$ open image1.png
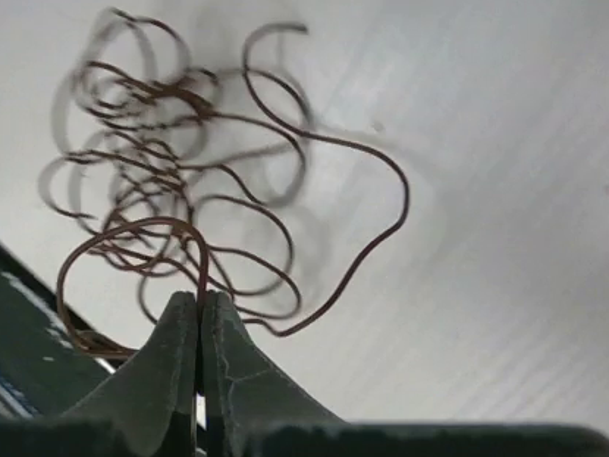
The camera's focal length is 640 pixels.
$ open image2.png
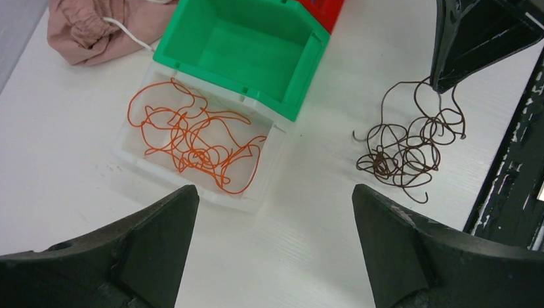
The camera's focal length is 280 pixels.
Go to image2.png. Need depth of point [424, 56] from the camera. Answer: 36.0 centimeters
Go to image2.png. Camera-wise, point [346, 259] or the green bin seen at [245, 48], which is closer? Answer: Point [346, 259]
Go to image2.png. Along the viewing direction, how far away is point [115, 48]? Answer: 41.8 centimeters
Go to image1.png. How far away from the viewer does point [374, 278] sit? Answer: 23.1 centimeters
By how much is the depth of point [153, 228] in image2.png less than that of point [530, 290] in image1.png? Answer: 11.6 centimeters
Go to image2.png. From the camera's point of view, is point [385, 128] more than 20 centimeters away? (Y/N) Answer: Y
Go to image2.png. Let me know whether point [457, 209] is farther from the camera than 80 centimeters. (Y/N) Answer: N
